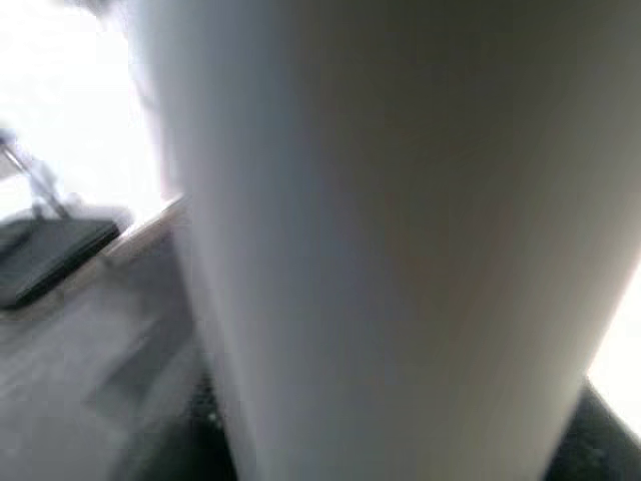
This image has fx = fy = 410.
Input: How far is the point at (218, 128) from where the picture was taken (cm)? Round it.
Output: Roughly 4 centimetres.
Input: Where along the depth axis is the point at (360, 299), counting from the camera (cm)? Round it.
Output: Looks like 5 centimetres.
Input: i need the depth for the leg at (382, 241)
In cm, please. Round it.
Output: Looks like 4 centimetres.
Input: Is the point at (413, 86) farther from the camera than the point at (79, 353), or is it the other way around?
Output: The point at (79, 353).
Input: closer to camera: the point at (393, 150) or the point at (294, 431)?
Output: Looks like the point at (393, 150).
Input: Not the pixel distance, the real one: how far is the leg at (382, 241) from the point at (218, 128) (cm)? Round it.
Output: It's about 2 centimetres.
